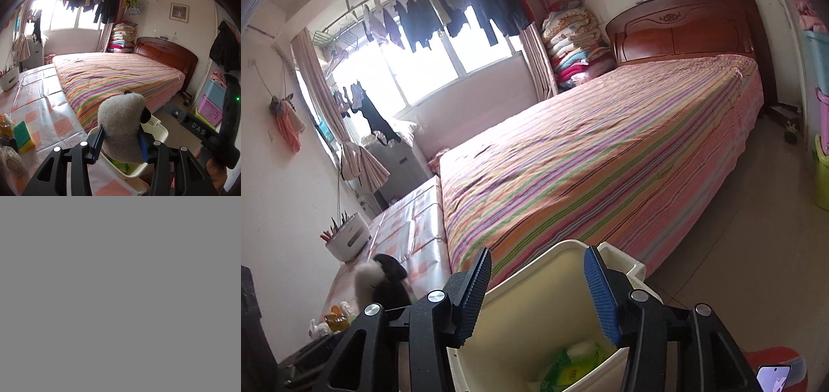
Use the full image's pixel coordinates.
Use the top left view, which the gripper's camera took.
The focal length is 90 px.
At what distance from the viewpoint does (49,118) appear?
0.237 meters

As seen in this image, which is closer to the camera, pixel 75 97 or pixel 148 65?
pixel 75 97

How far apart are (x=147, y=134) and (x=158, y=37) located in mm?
2531

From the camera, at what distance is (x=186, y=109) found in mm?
1366

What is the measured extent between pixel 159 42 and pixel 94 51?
1979 mm

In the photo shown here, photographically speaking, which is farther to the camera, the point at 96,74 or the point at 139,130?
the point at 96,74

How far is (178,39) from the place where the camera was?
142.0 cm

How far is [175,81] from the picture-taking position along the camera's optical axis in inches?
41.09

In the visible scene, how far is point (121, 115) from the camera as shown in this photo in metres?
0.102

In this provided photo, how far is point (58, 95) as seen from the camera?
340 millimetres

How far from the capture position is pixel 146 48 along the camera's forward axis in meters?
2.046

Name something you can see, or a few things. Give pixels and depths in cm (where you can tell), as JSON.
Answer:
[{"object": "green-yellow sponge", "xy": [24, 136]}, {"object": "striped bed", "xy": [117, 75], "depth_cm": 59.4}, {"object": "white holder", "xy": [9, 80]}, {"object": "white plush sheep toy", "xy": [122, 128], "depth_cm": 10.0}, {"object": "bottle", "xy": [6, 126]}, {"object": "cream plastic bin", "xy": [162, 132], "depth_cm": 28.8}]

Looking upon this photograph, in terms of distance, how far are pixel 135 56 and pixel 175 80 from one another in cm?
119.9

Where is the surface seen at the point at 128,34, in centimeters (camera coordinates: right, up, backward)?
(24.0, 192.4, -211.0)

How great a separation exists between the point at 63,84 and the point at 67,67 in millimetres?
281

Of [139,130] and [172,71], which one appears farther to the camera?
[172,71]

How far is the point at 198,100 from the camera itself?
101.5 cm

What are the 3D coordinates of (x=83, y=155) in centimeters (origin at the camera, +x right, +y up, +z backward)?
(-2.9, -4.1, -6.0)
